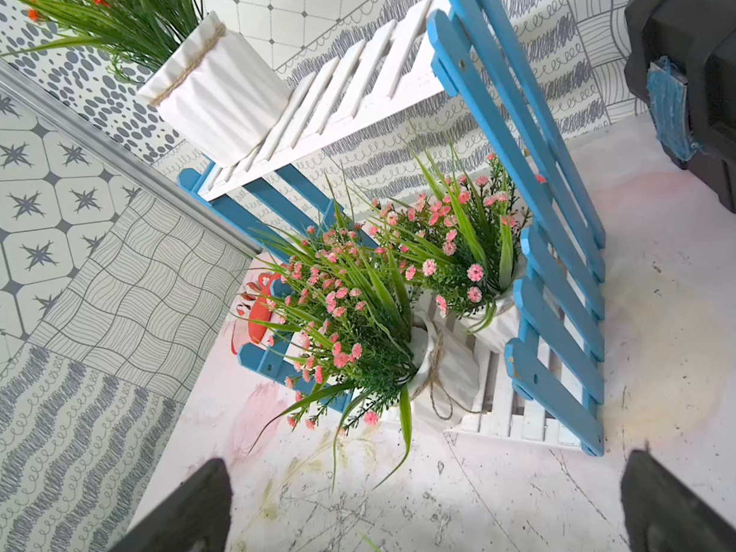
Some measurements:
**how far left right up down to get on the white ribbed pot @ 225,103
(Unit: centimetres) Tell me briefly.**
15 cm left and 4 cm up, roughly.

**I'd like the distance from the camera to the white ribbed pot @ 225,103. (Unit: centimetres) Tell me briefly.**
I'd estimate 31 cm.

